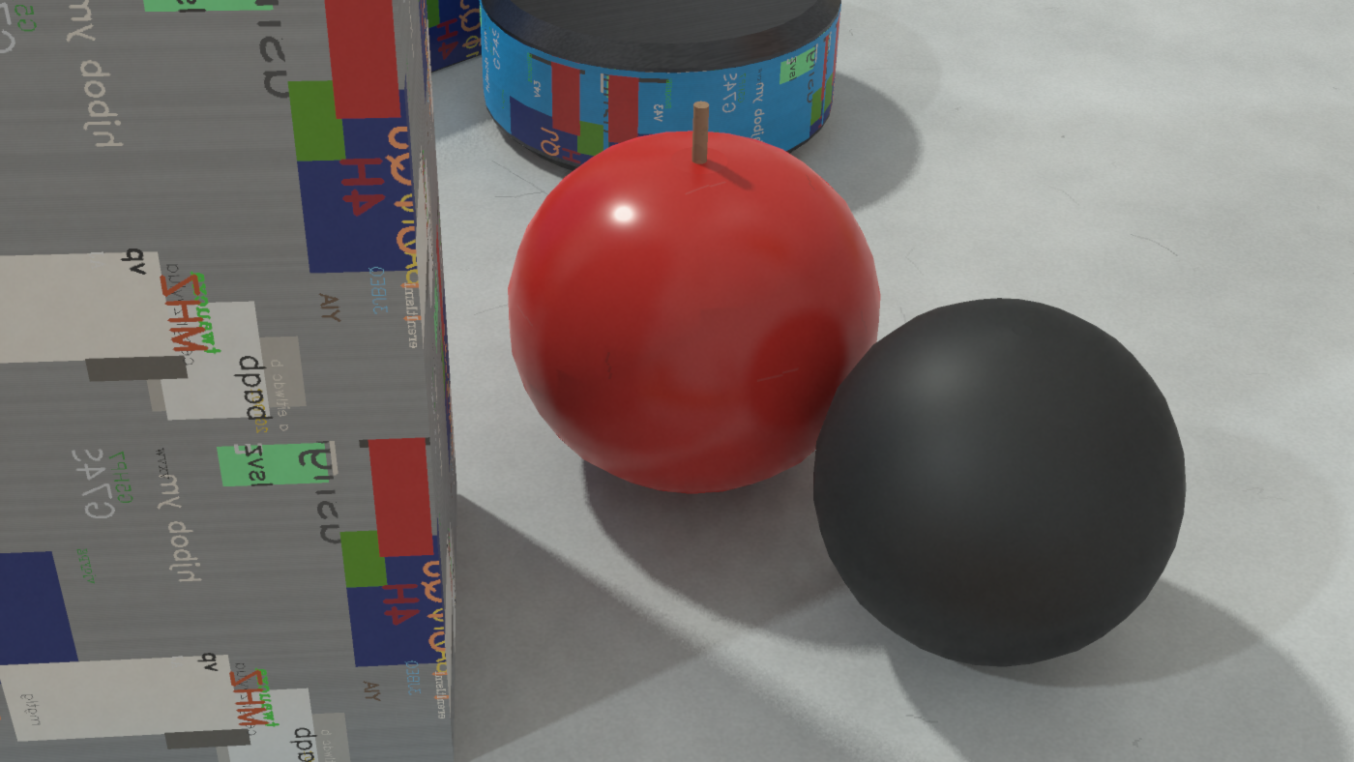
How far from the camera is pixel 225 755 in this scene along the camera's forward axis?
0.838ft

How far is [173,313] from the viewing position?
21.0cm

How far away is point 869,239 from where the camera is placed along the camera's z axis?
38.6 centimetres

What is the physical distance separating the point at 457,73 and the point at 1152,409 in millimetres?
240

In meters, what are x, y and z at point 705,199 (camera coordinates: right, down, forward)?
(0.005, -0.029, 0.282)

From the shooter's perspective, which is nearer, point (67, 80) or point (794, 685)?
point (67, 80)

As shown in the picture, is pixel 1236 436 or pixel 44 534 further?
pixel 1236 436

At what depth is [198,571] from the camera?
23.5cm

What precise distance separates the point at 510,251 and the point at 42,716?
160 mm

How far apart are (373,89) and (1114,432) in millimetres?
117

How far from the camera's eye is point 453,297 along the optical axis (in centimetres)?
36.3

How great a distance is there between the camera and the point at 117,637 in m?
0.240

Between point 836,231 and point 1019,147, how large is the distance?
0.480ft

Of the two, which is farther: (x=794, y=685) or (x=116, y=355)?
(x=794, y=685)

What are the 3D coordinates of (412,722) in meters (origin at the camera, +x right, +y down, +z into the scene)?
(-0.038, 0.049, 0.255)

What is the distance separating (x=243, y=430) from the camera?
0.222 metres

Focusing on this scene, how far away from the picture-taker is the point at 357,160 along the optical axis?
20.1 cm
